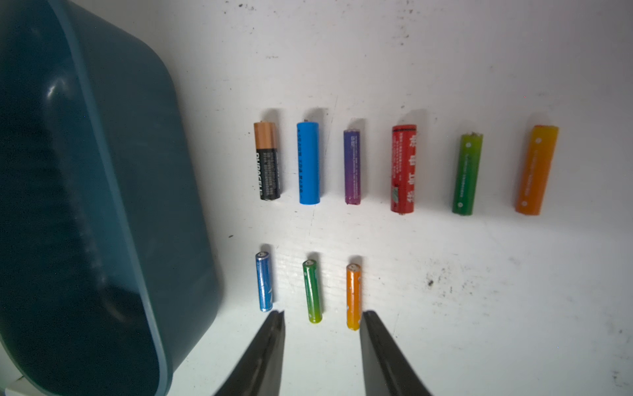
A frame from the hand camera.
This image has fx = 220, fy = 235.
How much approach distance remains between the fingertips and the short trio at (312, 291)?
Looks like 0.053 meters.
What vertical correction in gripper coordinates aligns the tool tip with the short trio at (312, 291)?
It's 0.040 meters down.
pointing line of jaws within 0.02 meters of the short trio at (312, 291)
no
